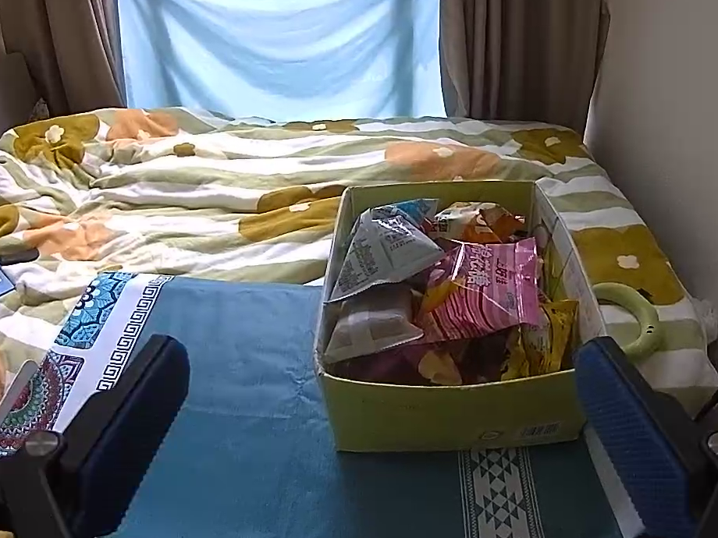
**What depth direction, closer to the camera or farther from it, takes the pink wrapper to the blue cloth near (305,33)?**
Farther

**Quick one: in the image, is the pink wrapper right of the blue cloth near (305,33) or left of it?**
Right

